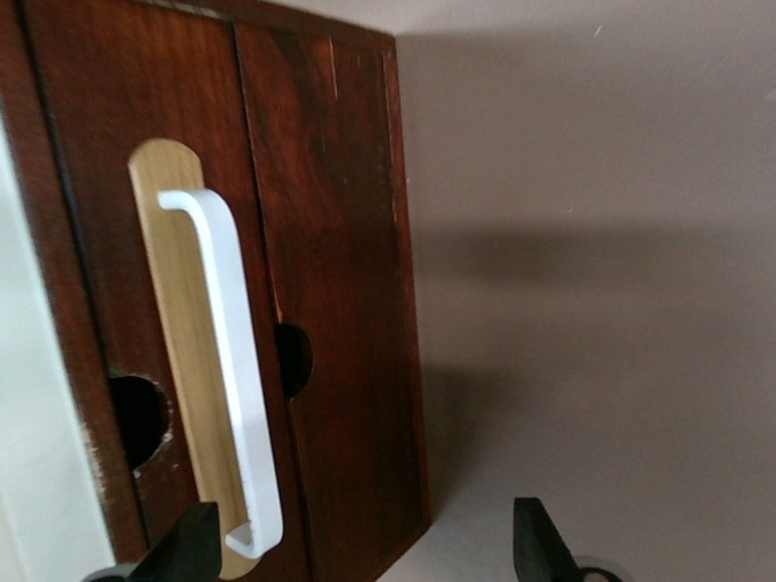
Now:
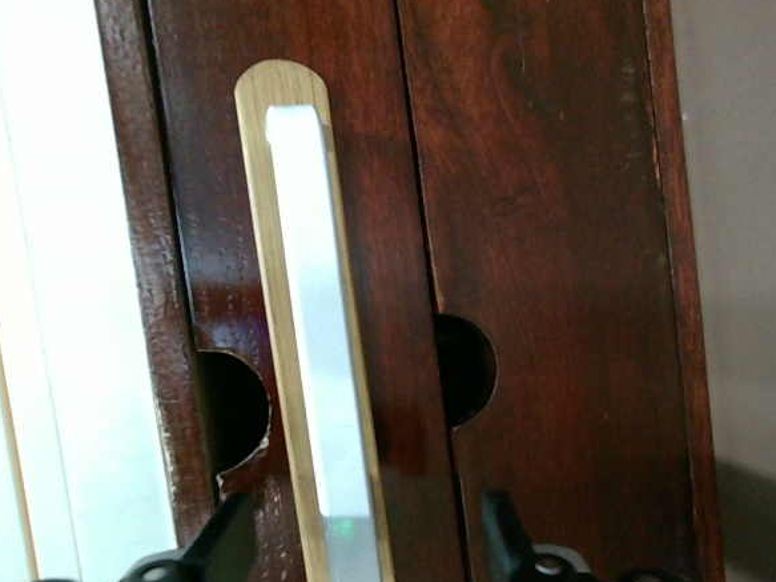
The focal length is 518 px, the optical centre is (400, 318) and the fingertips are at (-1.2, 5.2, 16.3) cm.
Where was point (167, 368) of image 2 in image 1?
[90, 396]
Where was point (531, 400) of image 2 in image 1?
[333, 372]
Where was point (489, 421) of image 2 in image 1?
[310, 391]
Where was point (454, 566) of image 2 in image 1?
[293, 487]
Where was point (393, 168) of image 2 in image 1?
[245, 221]
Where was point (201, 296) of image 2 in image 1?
[111, 335]
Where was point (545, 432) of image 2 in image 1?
[340, 391]
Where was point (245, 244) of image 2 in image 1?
[144, 290]
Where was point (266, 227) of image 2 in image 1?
[166, 276]
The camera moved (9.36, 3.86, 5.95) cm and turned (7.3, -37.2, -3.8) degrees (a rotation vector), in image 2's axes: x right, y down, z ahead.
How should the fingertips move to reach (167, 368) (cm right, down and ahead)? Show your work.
In image 1: (90, 396)
Lens distortion: small
With the camera's turn undone = (90, 396) rotated by (-7.3, 37.2, 3.8) degrees = (449, 443)
Parallax in x = 449 - 167 = 282 px
Pixels from centre = 449 - 400 = 49 px
Depth = (focal length * move right - pixels from centre * move ahead) / parallax = (518 * 9.36 - 49 * 5.95) / 282 = (4848.48 - 291.55) / 282 = 4556.93 / 282 = 16.2 cm
Right of the camera = (x - centre x) * depth / focal length = (167 - 400) * 16.2 / 518 = -7.3 cm
Down from the camera = (y - centre y) * depth / focal length = (368 - 318) * 16.2 / 518 = 1.6 cm
Offset = (right, down, depth) - fingertips = (-7.3, 1.6, 16.2) - (-1.2, 5.2, 16.3) = (-6.1, -3.6, -0.1) cm
Between the fingers? no
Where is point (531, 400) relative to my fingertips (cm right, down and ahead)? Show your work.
In image 1: (333, 372)
Lens distortion: small
With the camera's turn undone = (333, 372) rotated by (-7.3, 37.2, 3.8) degrees = (693, 463)
Parallax in x = 693 - 531 = 162 px
Pixels from centre = 693 - 400 = 293 px
Depth = (focal length * move right - pixels from centre * move ahead) / parallax = (518 * 9.36 - 293 * 5.95) / 162 = (4848.48 - 1743.35) / 162 = 3105.13 / 162 = 19.2 cm
Right of the camera = (x - centre x) * depth / focal length = (531 - 400) * 19.2 / 518 = 4.9 cm
Down from the camera = (y - centre y) * depth / focal length = (400 - 318) * 19.2 / 518 = 3.0 cm
Offset = (right, down, depth) - fingertips = (4.9, 3.0, 19.2) - (-1.2, 5.2, 16.3) = (6.1, -2.2, 2.9) cm
Between the fingers? no
